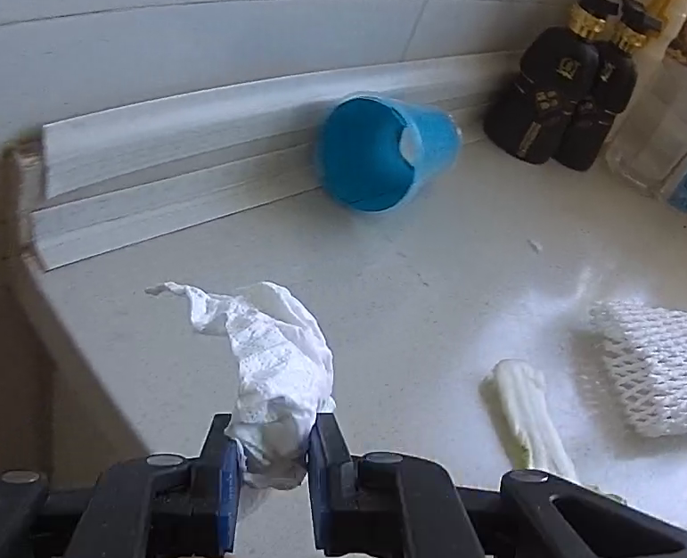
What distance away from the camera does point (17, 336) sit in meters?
0.323

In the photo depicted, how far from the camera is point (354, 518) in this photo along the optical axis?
0.092m

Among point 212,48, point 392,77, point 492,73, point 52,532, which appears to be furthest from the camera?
point 492,73

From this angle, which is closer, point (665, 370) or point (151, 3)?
point (151, 3)

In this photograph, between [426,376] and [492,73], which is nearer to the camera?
[426,376]

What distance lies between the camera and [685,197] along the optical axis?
531mm

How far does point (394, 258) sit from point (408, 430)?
108mm

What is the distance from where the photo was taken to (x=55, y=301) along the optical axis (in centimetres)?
25.7

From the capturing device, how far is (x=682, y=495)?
0.306 meters

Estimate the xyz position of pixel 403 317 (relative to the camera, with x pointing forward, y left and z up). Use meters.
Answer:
(0.323, -0.030, -0.019)

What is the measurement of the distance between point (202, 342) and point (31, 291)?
0.082m

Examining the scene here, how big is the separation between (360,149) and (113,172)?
141mm

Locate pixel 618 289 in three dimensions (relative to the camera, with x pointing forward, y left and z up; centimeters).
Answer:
(41.6, -18.8, -0.7)

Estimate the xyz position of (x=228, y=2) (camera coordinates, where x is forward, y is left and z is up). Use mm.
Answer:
(268, 49, 123)

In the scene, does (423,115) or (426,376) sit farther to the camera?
(423,115)

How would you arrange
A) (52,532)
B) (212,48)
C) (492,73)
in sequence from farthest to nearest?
(492,73) → (212,48) → (52,532)

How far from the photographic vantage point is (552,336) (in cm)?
35.5

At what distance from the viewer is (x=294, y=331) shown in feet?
0.502

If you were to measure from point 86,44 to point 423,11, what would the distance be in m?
0.219

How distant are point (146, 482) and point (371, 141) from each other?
287mm

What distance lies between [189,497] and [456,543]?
1.62 inches

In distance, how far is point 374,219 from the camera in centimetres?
37.1

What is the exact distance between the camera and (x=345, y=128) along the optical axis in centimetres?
35.7
